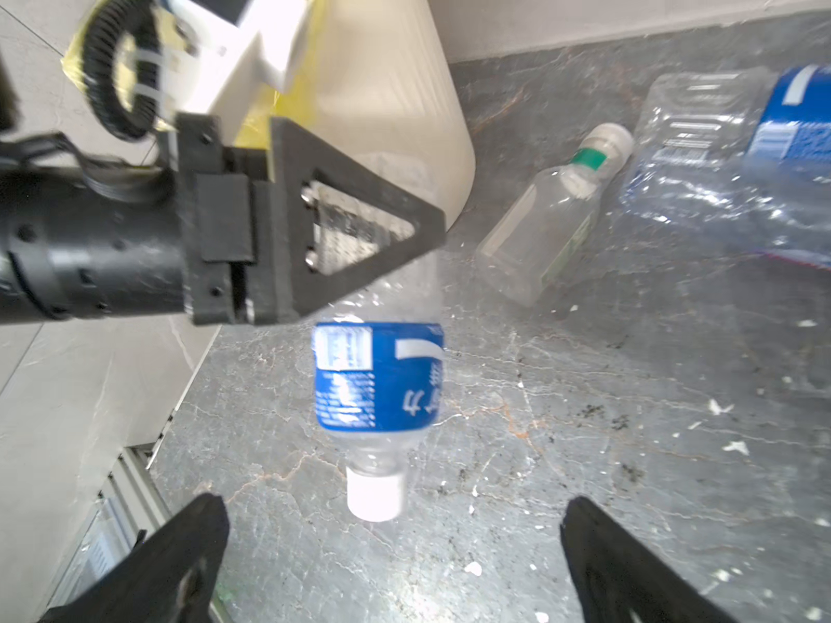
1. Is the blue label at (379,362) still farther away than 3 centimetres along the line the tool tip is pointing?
yes
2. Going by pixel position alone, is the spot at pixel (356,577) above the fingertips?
no
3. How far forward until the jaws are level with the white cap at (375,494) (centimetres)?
around 5.1 centimetres
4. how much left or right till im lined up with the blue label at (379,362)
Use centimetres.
0.5 centimetres left
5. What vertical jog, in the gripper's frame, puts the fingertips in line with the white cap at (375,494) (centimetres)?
6.2 centimetres down
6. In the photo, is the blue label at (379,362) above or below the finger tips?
above
